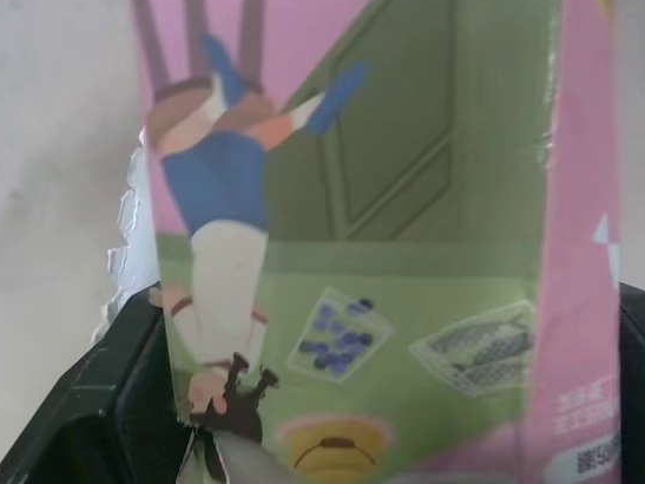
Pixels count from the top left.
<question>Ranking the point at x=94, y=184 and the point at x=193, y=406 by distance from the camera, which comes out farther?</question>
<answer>point at x=94, y=184</answer>
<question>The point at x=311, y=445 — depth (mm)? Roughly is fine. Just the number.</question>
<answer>63</answer>
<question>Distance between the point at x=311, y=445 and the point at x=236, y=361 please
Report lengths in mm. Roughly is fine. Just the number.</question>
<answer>15</answer>
